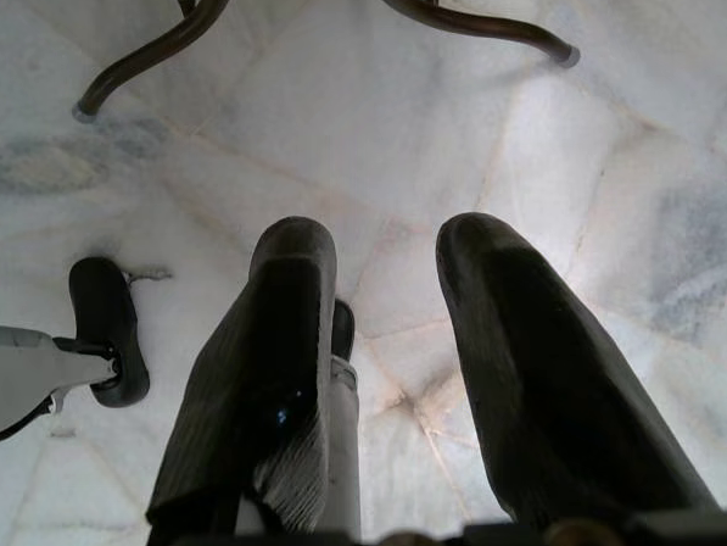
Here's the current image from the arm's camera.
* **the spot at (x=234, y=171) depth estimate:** 0.652m
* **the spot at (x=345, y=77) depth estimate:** 0.646m
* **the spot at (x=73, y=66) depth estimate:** 0.645m
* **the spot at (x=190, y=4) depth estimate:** 0.512m
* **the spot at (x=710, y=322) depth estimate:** 0.664m
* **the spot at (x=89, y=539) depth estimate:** 0.672m
